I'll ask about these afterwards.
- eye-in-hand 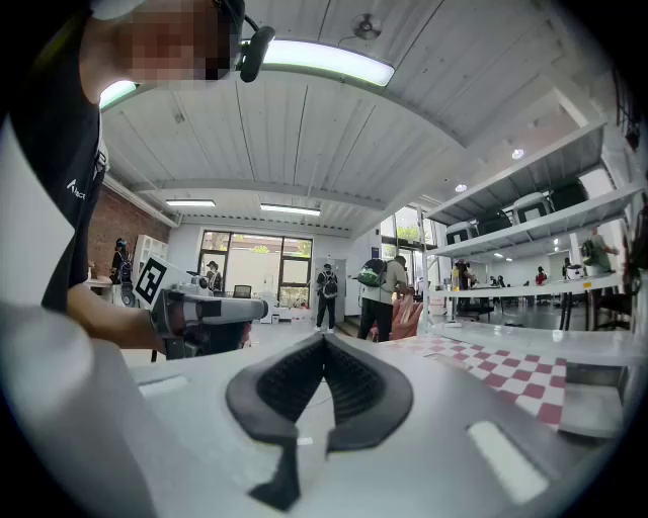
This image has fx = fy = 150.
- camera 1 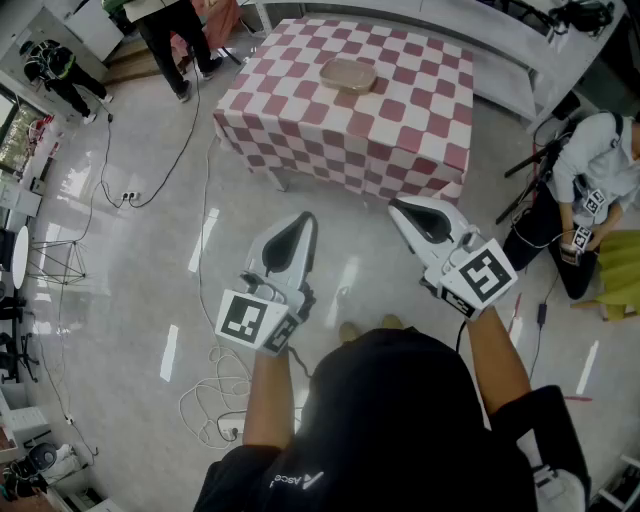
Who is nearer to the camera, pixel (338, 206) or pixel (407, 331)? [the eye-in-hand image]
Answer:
pixel (407, 331)
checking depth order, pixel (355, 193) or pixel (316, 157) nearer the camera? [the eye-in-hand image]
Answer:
pixel (316, 157)
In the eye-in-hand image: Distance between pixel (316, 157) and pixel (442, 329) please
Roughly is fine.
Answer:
about 271 cm
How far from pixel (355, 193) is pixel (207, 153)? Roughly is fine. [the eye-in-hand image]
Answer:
about 277 cm
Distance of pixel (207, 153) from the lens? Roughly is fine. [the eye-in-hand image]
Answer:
about 172 cm
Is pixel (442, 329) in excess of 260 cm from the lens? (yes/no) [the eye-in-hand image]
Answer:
no
